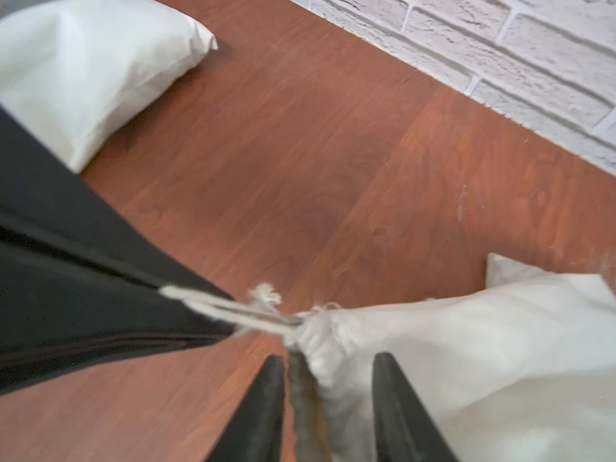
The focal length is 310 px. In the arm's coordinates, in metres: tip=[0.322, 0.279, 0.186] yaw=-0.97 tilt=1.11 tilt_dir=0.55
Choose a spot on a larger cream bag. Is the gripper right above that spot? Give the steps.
Larger cream bag: at (78, 60)
Going straight down, the gripper lands at: (330, 377)
Gap right in the picture ≈ -0.263 m
Gap up in the picture ≈ 0.281 m
Picture right, in the arm's axes = (cos(yaw), sin(yaw)) = (cos(-0.97), sin(-0.97)) = (0.565, -0.825)
Picture up, in the arm's axes = (-sin(yaw), cos(yaw)) = (0.825, 0.565)
Move = gap right × picture right + gap up × picture up = -0.263 × (0.565, -0.825) + 0.281 × (0.825, 0.565) = (0.083, 0.376) m
New position = tip + move = (0.322, 0.279) + (0.083, 0.376) = (0.405, 0.655) m
Distance to move = √(0.083² + 0.376²) = 0.385 m
Lined up (within 0.02 m)? 0.385 ≥ 0.02, so no
